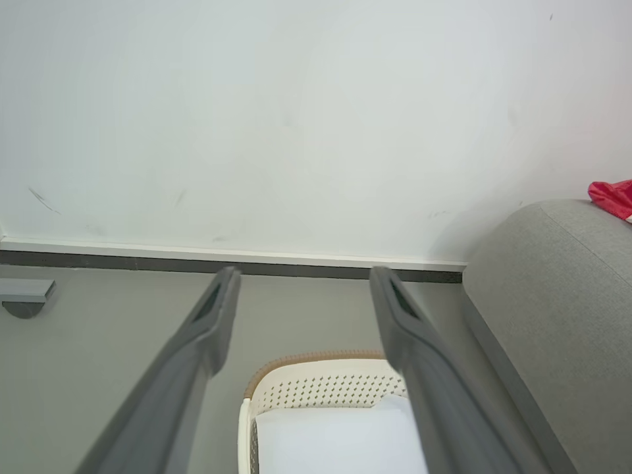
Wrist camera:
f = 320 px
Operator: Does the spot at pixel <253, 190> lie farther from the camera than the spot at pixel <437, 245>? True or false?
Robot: False
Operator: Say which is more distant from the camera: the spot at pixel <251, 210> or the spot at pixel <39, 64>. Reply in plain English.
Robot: Farther: the spot at pixel <251, 210>
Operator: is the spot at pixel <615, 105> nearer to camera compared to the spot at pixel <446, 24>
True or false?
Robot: False
